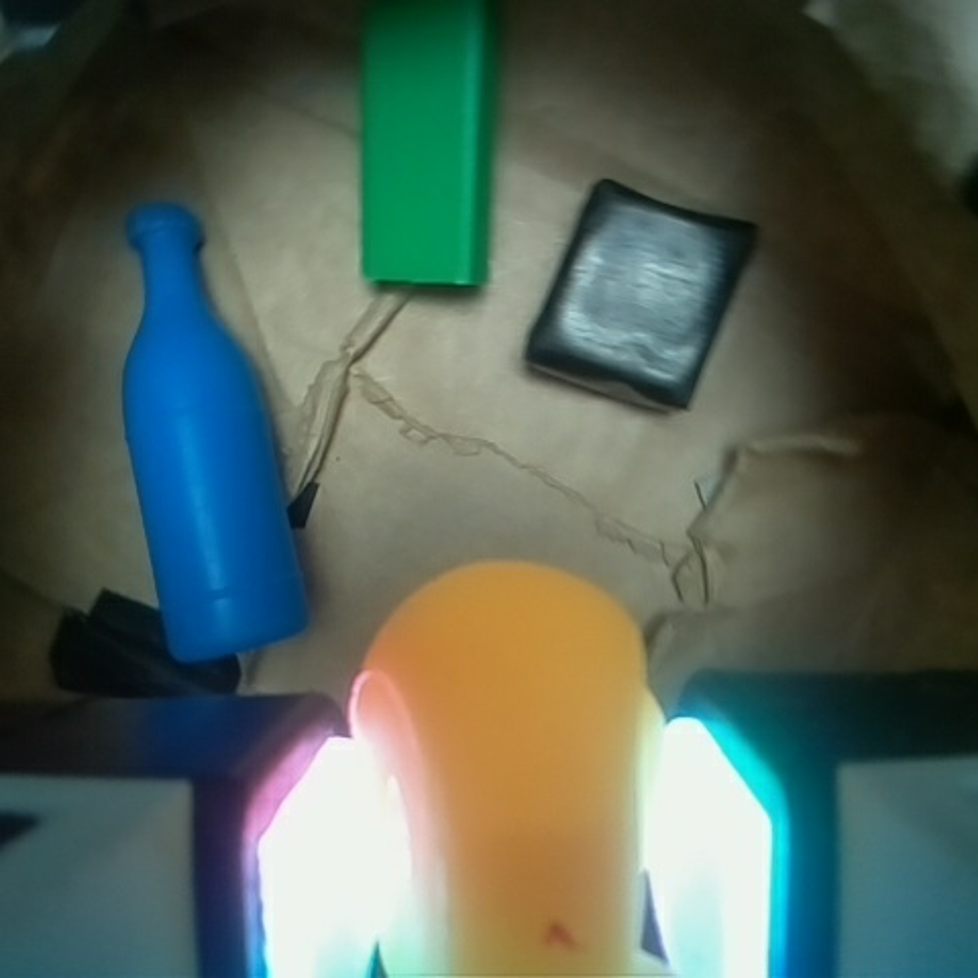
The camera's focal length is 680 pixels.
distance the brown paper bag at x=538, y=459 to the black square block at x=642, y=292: 0.052 m
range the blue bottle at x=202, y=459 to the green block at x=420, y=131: 0.089 m
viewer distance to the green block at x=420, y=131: 0.148 m
